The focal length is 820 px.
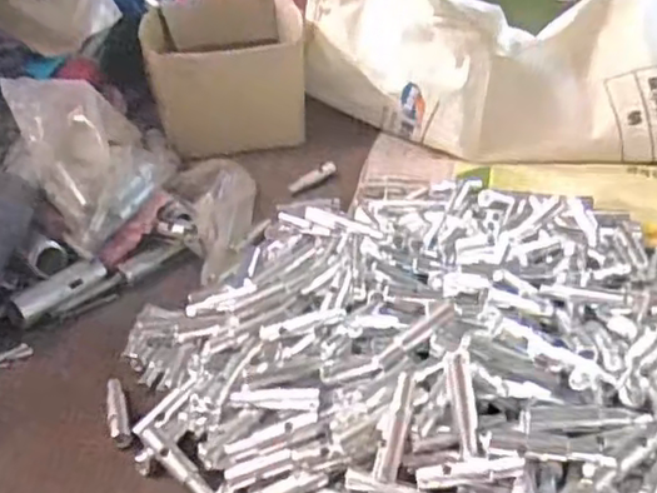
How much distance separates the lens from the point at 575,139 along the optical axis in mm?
707

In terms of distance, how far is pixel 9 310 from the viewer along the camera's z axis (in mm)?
569

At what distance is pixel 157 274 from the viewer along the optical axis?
599mm

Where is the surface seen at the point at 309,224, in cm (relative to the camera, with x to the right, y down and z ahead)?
(-1.4, -1.6, 61.1)

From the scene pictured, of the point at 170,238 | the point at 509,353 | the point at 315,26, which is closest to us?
the point at 509,353

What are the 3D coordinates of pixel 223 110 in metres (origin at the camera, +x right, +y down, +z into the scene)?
(-0.098, -0.126, 0.764)

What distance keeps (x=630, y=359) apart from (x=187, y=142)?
18.70 inches

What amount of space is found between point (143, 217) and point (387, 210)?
0.601 ft

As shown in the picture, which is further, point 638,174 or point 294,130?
point 294,130

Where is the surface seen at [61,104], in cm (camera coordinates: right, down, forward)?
(-20.7, -11.0, 63.6)

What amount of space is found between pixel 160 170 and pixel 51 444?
0.265 meters

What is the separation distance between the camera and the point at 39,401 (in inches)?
19.43

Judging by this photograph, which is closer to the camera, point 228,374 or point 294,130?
point 228,374

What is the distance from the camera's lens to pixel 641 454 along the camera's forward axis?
37.0 centimetres

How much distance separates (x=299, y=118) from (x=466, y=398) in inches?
17.69

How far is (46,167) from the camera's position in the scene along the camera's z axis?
0.622 m

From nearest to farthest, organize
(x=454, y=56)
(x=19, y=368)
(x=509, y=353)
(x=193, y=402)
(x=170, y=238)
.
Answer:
(x=509, y=353)
(x=193, y=402)
(x=19, y=368)
(x=170, y=238)
(x=454, y=56)

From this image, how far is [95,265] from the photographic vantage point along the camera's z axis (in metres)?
0.586

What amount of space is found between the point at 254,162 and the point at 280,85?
0.257 feet

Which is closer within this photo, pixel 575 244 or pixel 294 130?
pixel 575 244

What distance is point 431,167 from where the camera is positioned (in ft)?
2.361

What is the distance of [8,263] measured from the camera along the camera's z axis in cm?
57.1

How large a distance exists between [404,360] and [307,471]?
7.5cm
